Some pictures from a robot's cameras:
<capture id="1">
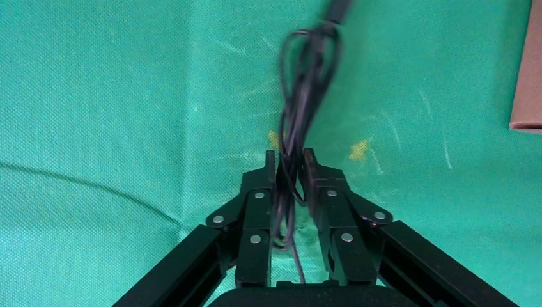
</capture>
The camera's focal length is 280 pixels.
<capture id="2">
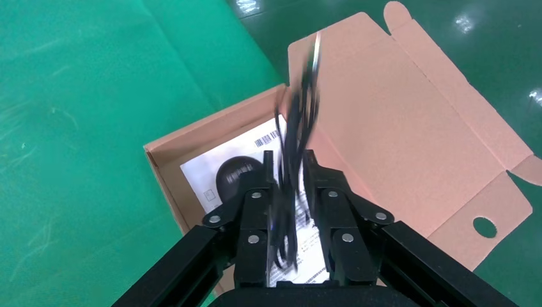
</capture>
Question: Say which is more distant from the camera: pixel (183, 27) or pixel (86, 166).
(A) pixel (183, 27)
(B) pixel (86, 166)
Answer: (A) pixel (183, 27)

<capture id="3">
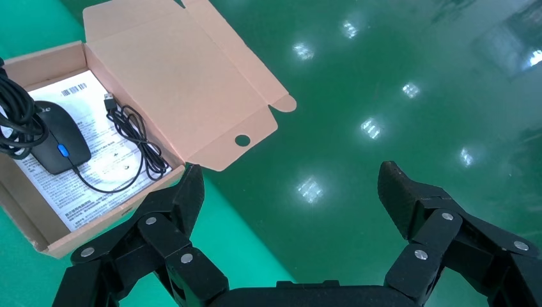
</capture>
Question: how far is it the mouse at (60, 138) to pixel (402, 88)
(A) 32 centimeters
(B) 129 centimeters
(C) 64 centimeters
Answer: (C) 64 centimeters

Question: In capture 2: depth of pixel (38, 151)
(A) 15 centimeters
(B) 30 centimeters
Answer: (B) 30 centimeters

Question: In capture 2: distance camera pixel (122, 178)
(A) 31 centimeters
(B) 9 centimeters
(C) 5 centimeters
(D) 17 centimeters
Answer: (A) 31 centimeters

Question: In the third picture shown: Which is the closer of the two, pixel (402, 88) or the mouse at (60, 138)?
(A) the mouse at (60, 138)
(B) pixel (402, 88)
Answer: (A) the mouse at (60, 138)

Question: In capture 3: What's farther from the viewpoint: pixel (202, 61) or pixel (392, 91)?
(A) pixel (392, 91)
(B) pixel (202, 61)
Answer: (A) pixel (392, 91)

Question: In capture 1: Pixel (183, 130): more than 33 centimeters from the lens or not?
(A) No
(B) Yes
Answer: (A) No

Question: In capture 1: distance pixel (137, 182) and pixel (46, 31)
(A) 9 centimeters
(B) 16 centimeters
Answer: (A) 9 centimeters

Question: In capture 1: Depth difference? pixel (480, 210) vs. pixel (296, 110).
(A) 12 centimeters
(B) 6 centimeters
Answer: (B) 6 centimeters

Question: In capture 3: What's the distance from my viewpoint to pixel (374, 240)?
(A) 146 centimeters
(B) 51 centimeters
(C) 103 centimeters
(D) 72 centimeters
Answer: (B) 51 centimeters

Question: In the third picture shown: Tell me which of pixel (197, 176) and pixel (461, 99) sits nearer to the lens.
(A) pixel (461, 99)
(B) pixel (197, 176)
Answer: (B) pixel (197, 176)

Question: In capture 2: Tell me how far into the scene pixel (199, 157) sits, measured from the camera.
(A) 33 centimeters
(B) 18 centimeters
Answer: (A) 33 centimeters

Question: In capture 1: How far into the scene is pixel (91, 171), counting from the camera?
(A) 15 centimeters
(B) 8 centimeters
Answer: (A) 15 centimeters

